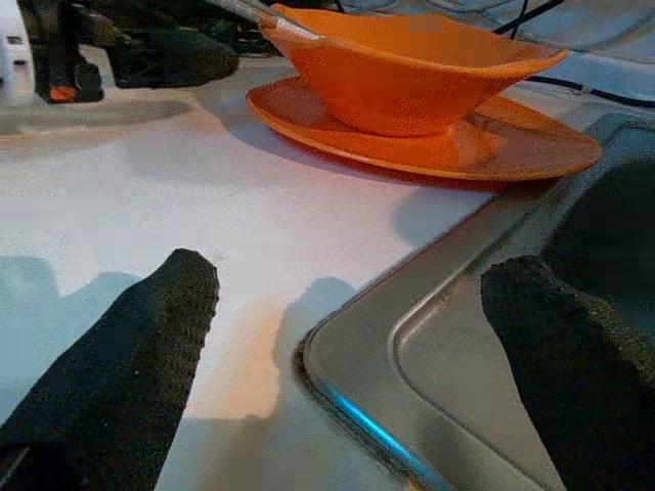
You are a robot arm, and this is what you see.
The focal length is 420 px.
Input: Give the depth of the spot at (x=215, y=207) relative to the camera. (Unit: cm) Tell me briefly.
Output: The camera is separated from the spot at (x=215, y=207) by 19.0 cm.
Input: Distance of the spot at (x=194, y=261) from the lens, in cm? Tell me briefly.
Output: The depth of the spot at (x=194, y=261) is 9.4 cm.
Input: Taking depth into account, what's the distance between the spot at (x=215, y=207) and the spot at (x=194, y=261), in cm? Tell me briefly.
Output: The real-world distance between the spot at (x=215, y=207) and the spot at (x=194, y=261) is approximately 10.1 cm.
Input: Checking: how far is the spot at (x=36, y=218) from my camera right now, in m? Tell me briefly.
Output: Looking through the camera, the spot at (x=36, y=218) is about 0.173 m away.
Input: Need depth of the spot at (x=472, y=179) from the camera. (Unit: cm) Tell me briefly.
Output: The spot at (x=472, y=179) lies at roughly 21.1 cm from the camera.
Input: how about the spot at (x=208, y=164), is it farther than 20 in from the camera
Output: no
